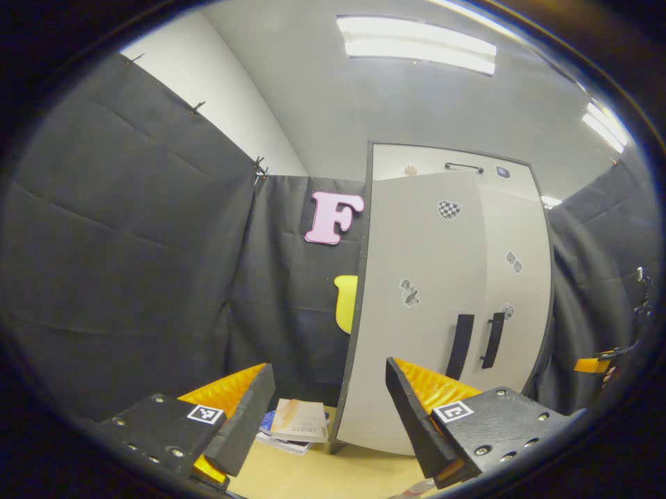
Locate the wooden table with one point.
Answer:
[322, 479]

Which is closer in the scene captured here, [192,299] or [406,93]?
[192,299]

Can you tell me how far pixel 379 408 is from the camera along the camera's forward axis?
359 mm

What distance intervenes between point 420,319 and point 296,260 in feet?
2.295

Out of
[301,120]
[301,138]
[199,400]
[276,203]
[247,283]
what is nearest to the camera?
[199,400]

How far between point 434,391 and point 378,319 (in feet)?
1.154

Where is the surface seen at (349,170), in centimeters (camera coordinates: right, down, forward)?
(21.6, -113.5, 265.2)

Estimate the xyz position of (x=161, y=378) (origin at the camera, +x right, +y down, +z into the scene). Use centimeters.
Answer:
(-60.1, 52.1, 47.6)

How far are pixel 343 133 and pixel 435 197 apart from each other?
197.3 cm

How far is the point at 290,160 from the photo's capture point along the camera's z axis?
7.031 ft

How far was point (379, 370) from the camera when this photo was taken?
38.8 centimetres

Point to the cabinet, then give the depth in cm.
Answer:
(433, 305), 38.6 cm

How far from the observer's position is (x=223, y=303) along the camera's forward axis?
844 millimetres

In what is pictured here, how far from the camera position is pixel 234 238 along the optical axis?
935mm

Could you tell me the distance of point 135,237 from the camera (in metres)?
0.495

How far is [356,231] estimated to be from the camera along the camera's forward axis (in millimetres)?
1051

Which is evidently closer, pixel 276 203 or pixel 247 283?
pixel 247 283

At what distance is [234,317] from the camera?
2.772ft

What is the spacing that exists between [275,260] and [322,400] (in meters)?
0.763
